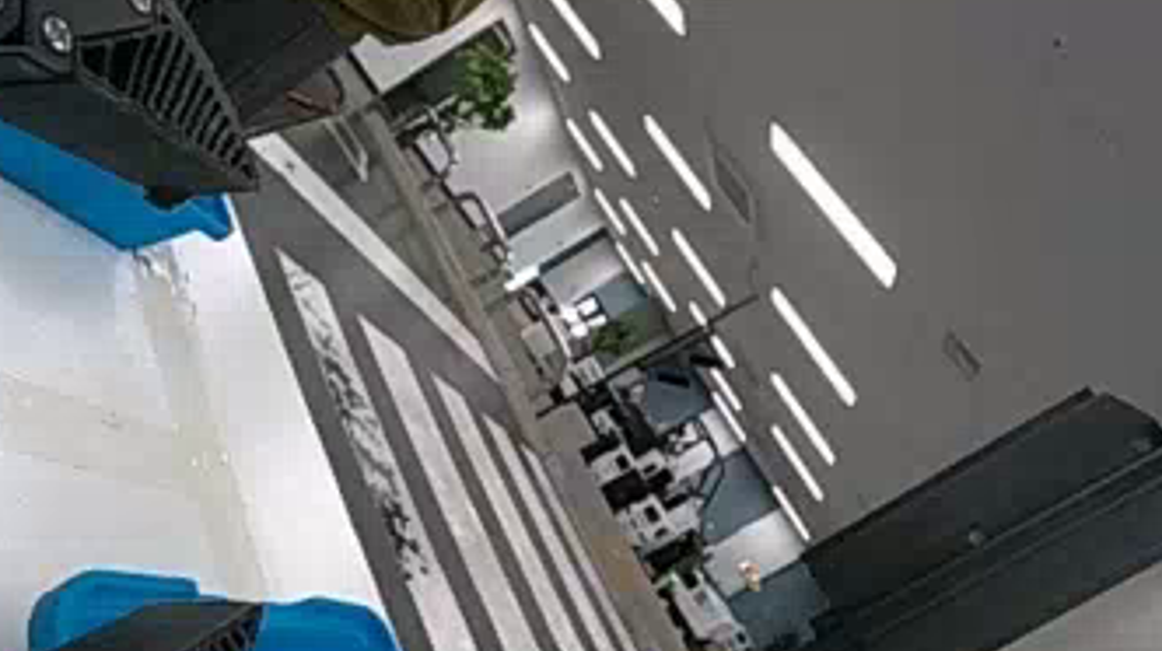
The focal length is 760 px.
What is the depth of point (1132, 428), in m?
1.495
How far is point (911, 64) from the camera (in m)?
3.183
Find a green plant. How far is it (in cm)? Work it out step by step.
Pixel: (481, 106)
Edges: (479, 127), (487, 47)
Span in pixels = √((487 − 479)² + (127 − 47)²) = 80 px
True span ≈ 82.6 cm
Distance = focal length × true span / span in pixels = 760 × 82.6 / 80 = 784.7 cm
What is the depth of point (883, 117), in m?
3.610
